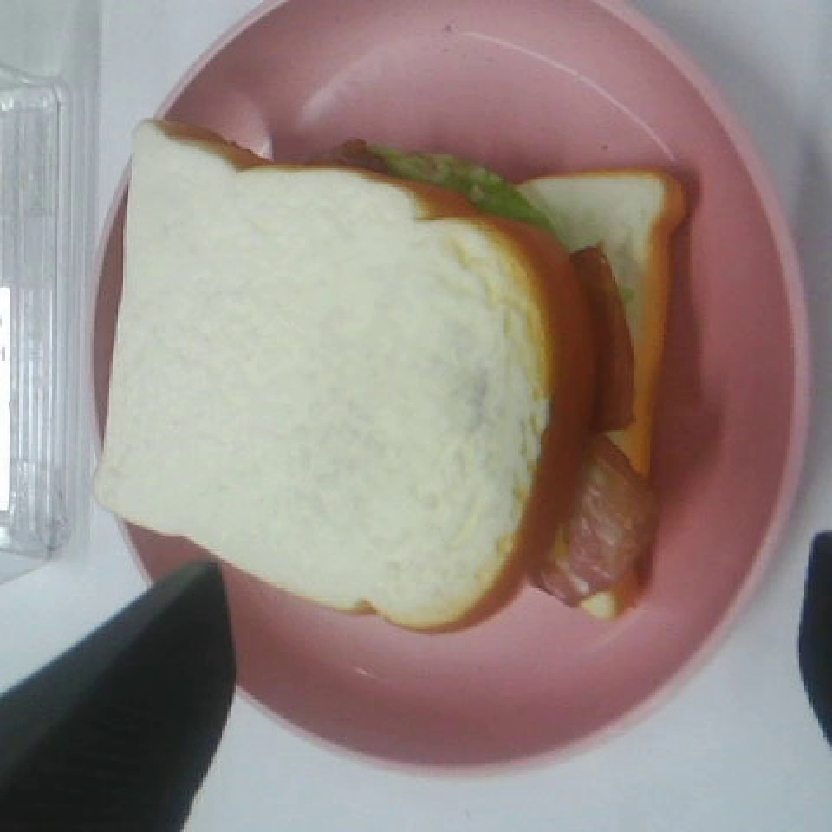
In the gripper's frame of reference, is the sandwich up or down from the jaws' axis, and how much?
Up by 5 mm
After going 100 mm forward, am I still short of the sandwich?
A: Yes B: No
B
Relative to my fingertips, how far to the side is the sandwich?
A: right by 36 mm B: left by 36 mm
B
